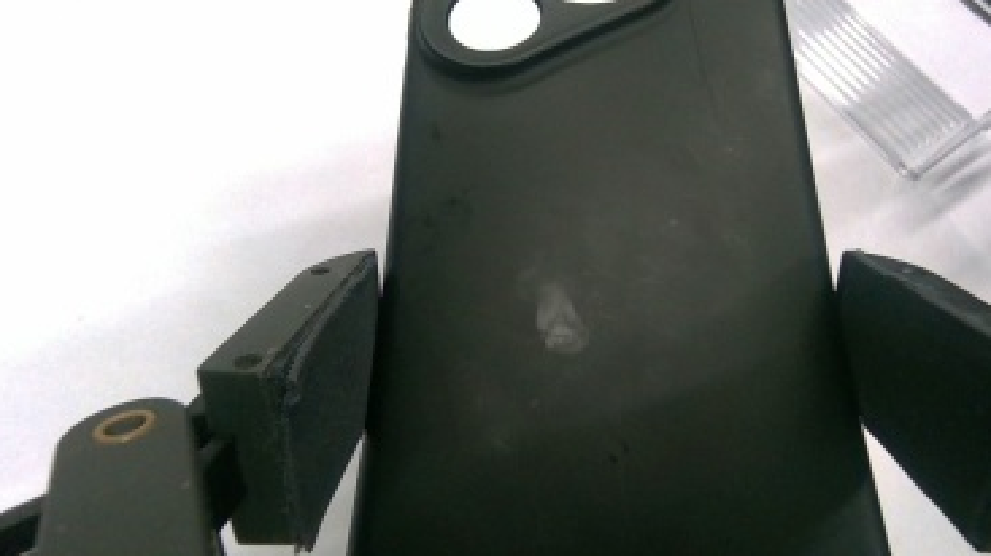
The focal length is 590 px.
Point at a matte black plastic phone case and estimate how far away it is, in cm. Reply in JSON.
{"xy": [614, 457], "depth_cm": 8.6}
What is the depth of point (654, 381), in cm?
9.0
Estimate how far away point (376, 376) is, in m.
0.093
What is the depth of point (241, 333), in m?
0.073
